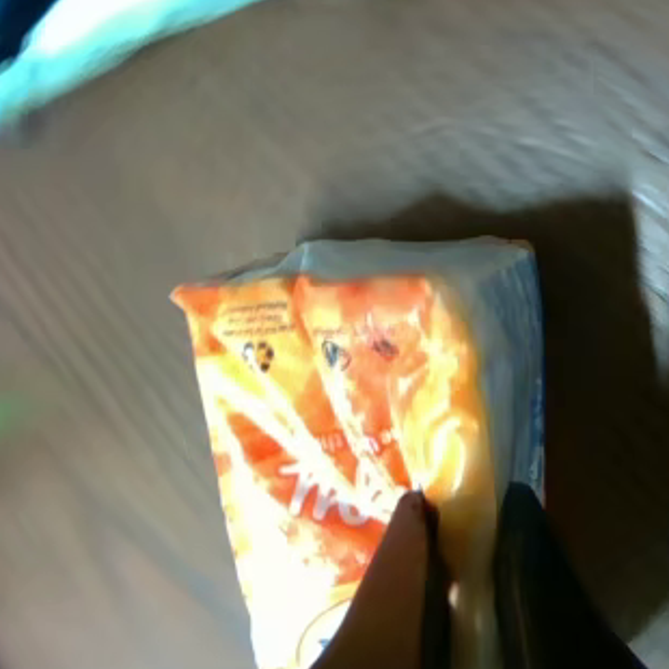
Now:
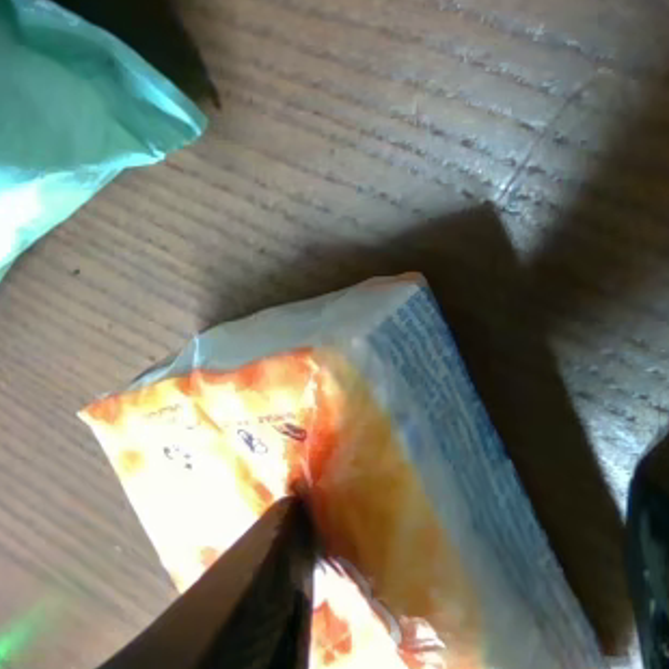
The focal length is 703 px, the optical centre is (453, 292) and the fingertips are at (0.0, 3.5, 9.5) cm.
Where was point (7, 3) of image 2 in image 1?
out of view
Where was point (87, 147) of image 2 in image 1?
out of view
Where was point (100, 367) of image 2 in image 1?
[180, 186]
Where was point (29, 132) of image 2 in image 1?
out of view
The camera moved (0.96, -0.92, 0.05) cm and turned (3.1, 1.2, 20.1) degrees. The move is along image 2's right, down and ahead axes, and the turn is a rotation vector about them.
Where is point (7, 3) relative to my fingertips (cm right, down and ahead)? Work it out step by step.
In image 1: out of view, so can't triangulate
Estimated depth ~ 8.7 cm
Right of the camera = (x - centre x) * depth / focal length = (7 - 453) * 8.7 / 703 = -5.5 cm
Down from the camera = (y - centre y) * depth / focal length = (3 - 292) * 8.7 / 703 = -3.6 cm
From the fingertips = (right, down, depth) - fingertips = (-5.5, -3.6, 8.7) - (0.0, 3.5, 9.5) = (-5.5, -7.1, -0.8) cm
Would closing now pinch that exact spot? no
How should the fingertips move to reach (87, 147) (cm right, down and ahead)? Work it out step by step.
In image 1: out of view, so can't triangulate
Estimated depth ~ 9.2 cm
Right of the camera = (x - centre x) * depth / focal length = (87 - 453) * 9.2 / 703 = -4.8 cm
Down from the camera = (y - centre y) * depth / focal length = (147 - 292) * 9.2 / 703 = -1.9 cm
From the fingertips = (right, down, depth) - fingertips = (-4.8, -1.9, 9.2) - (0.0, 3.5, 9.5) = (-4.8, -5.4, -0.3) cm
Would closing now pinch that exact spot? no
